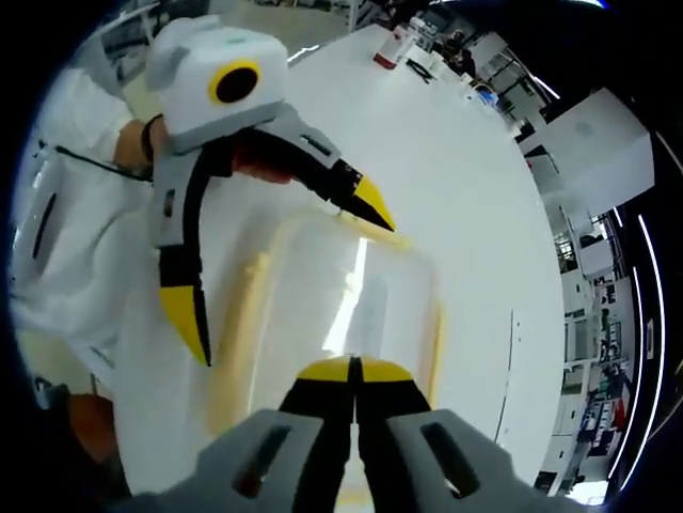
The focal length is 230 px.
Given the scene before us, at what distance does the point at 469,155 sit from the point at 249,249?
0.559 meters

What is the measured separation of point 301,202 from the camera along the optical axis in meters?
0.230

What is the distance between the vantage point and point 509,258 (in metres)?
0.418

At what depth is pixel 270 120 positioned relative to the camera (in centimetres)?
12.4

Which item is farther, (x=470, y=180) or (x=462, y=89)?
(x=462, y=89)

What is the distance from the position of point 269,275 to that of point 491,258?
387 mm

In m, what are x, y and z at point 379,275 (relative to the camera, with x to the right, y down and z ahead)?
(0.029, 0.017, 0.246)

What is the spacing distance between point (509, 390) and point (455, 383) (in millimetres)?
200

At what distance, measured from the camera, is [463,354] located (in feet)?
0.890

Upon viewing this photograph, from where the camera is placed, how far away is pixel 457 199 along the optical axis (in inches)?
14.75

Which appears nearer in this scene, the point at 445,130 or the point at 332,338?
the point at 332,338

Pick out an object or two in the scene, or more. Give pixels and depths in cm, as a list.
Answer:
- box (342, 310): 21.5 cm

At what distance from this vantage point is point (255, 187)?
211mm

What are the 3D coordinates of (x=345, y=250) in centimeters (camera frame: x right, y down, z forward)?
(-0.8, -0.9, 23.6)

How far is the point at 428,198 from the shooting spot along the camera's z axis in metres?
0.331

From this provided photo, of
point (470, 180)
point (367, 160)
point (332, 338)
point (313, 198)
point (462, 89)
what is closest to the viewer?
point (332, 338)

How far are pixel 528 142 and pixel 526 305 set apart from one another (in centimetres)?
333.7

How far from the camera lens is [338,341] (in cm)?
20.4
